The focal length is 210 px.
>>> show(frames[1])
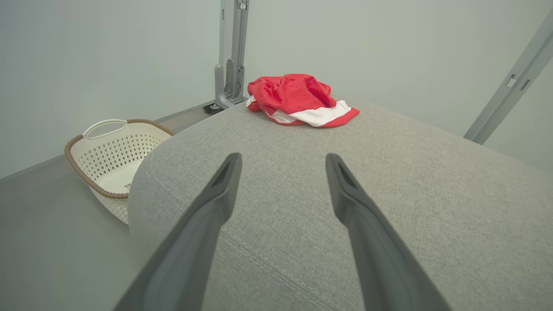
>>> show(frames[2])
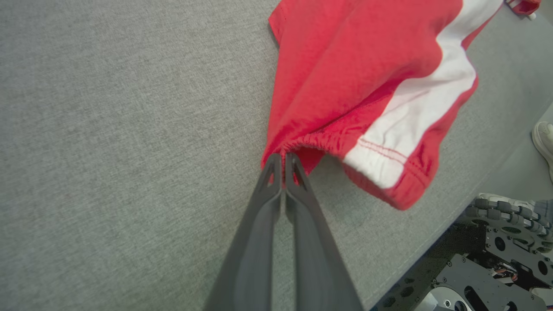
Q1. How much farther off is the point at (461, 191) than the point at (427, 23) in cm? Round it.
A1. 6

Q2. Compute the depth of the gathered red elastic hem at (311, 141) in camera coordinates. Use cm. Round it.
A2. 10

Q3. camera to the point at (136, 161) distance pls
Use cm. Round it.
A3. 12

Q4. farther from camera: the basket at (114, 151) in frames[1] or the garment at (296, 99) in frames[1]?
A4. basket

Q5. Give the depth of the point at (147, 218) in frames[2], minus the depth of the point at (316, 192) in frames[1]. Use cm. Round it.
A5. -14

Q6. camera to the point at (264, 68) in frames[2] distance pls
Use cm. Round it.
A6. 15

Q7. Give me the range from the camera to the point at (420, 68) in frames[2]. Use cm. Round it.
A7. 10

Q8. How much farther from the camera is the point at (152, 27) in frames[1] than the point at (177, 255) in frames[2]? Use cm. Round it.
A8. 53

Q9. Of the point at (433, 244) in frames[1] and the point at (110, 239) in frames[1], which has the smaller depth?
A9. point at (433, 244) in frames[1]

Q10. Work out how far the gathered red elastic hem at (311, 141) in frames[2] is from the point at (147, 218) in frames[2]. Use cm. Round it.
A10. 9

